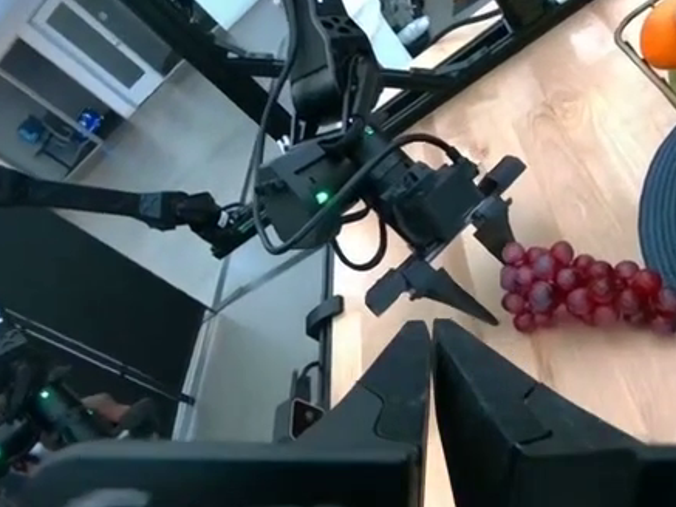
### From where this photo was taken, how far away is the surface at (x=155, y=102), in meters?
6.043m.

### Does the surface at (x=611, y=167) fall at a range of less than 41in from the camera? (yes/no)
Yes.

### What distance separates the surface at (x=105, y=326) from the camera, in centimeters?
229.4cm.

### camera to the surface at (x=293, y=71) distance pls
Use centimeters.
43.0cm.

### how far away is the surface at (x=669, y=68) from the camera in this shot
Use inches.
11.9in.

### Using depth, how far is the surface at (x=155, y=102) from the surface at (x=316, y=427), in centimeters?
659.8cm.

